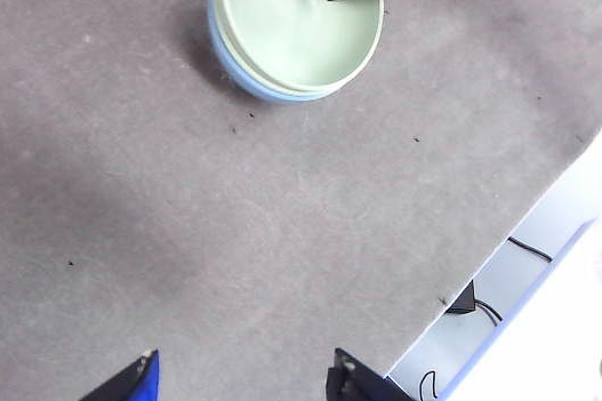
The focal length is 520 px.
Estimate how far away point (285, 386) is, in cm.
43.6
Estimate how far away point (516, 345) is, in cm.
48.7
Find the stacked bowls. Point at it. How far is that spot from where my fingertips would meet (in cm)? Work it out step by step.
Where the fingertips would meet: pixel (244, 368), depth ≈ 13.3 cm
Stacked bowls: pixel (296, 40), depth ≈ 45.1 cm
Ahead = object depth - fingertip depth = 45.1 - 13.3 = 31.8 cm
Right of the fingertips ≈ 4.5 cm
Down from the fingertips ≈ -22.1 cm
Straight-line distance = √(ahead² + right² + down²) = √(31.8² + 4.5² + (-22.1)²) = 39.0 cm
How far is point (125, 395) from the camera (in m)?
0.10
